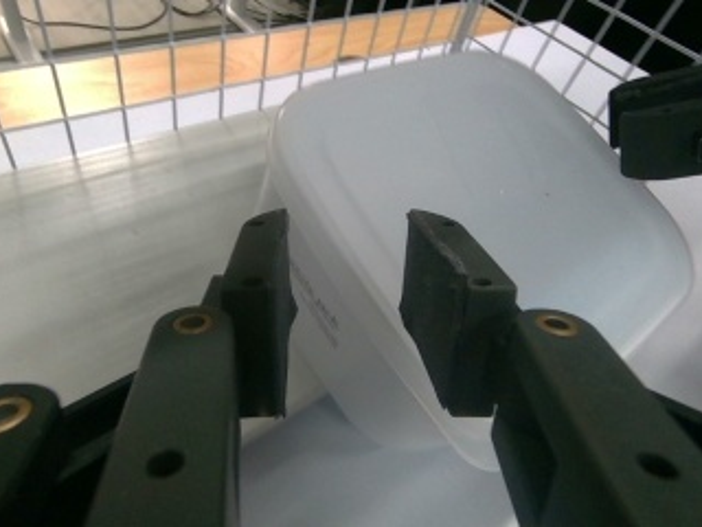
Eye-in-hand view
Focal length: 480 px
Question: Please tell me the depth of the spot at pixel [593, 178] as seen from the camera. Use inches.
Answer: Around 7 inches.

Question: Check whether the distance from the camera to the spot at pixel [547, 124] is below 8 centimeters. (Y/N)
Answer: N.

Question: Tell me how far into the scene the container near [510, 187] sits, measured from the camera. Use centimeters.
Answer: I'd estimate 16 centimeters.

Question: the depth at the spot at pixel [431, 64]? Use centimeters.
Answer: It's 18 centimeters away.

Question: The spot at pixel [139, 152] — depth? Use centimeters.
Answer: I'd say 22 centimeters.

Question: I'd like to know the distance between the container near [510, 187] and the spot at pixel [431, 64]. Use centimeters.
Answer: Somewhere around 6 centimeters.

